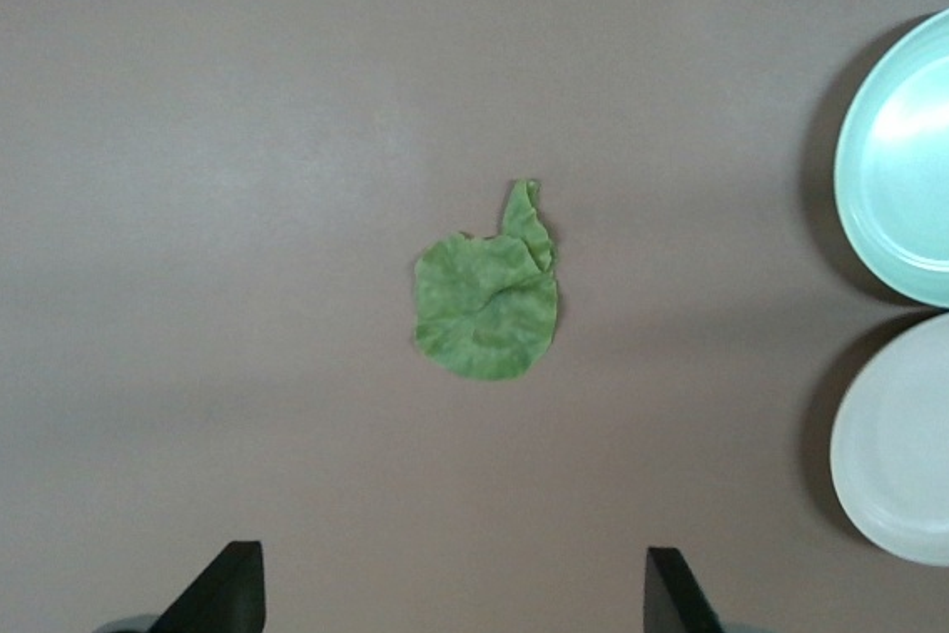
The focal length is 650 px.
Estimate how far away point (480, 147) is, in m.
0.452
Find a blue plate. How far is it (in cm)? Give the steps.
Pixel: (931, 151)
Edges: (930, 19), (930, 303)
Size in the image = 303 − 19 = 284 px
Actual size ≈ 18.2 cm
Depth = focal length × actual size ÷ size in the image = 650 × 18.2 ÷ 284 = 41.7 cm
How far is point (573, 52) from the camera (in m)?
0.436
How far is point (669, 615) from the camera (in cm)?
12.6
